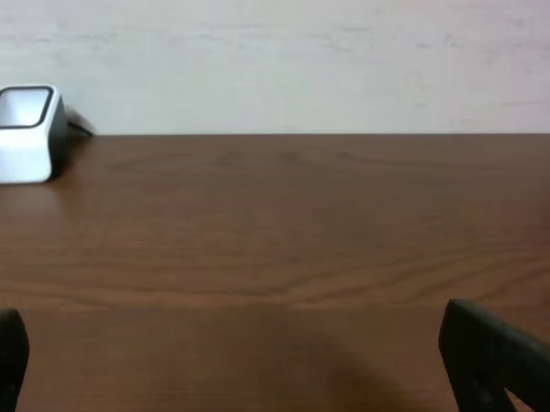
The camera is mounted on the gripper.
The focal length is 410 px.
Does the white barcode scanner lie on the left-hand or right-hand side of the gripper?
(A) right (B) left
(B)

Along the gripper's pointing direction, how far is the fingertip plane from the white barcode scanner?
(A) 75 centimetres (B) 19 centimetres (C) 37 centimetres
(C)

